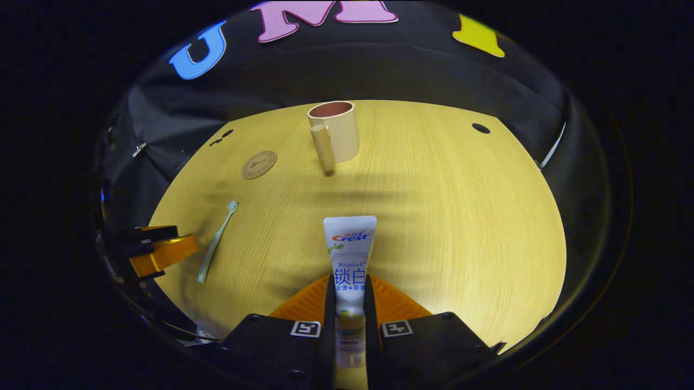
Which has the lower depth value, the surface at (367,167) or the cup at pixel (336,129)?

the cup at pixel (336,129)

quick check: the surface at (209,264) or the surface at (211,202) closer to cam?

the surface at (209,264)

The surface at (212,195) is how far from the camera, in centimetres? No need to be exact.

31 centimetres

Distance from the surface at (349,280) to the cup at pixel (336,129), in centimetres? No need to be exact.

23 centimetres

